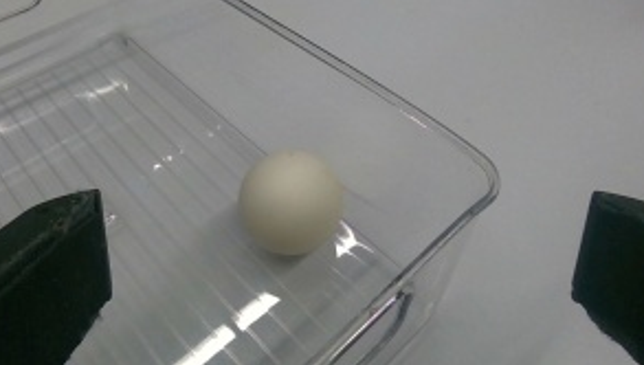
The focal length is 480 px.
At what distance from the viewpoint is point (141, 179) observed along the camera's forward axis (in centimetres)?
22.1

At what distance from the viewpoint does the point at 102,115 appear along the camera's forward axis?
24.8cm

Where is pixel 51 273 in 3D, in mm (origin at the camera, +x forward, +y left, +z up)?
(66, 39, -13)

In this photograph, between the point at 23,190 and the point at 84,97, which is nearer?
the point at 23,190

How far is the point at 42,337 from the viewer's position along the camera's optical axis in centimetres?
6.4

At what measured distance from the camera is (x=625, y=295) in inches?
3.07

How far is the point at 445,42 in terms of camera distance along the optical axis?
0.292 meters

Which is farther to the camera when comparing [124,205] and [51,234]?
[124,205]

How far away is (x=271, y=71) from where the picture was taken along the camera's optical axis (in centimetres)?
27.4

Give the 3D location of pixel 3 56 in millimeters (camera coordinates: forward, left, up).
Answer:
(279, 196, 78)

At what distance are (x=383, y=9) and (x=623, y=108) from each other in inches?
5.95

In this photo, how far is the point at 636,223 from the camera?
0.076 m

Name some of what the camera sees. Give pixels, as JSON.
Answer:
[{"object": "clear bin", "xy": [196, 341]}]

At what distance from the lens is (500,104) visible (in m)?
0.259

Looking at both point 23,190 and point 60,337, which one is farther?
point 23,190

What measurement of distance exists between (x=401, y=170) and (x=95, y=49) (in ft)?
0.655

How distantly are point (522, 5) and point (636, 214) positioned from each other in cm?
28.4

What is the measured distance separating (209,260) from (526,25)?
24.5 centimetres
